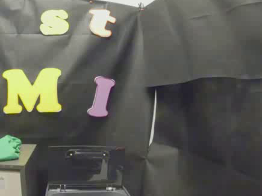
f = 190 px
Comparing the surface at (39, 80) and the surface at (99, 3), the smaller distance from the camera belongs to the surface at (39, 80).
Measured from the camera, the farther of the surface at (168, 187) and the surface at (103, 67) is the surface at (103, 67).
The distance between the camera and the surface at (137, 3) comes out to five feet.
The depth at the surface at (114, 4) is four feet.
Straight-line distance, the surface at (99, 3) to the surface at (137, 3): one foot.
